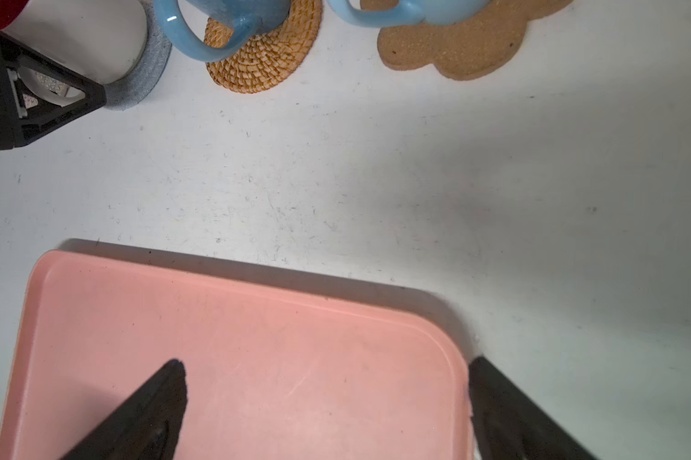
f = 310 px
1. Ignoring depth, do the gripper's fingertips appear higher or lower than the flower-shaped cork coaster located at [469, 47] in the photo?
The gripper's fingertips are lower in the photo.
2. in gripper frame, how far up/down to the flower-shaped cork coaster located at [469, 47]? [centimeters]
It's 8.3 cm up in the gripper's frame.
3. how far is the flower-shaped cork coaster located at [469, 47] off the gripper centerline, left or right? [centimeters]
It's 8.4 cm to the right.
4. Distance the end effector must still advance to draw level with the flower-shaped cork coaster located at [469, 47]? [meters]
That'd be 0.139 m.
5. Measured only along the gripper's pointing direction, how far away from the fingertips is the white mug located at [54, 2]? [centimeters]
It's 19.1 cm.
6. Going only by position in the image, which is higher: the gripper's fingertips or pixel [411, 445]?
In the image, the gripper's fingertips appear higher than pixel [411, 445].
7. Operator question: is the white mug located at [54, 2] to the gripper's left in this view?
Yep
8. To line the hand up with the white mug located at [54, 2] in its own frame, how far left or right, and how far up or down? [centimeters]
It's 19.7 cm to the left and 10.9 cm up.
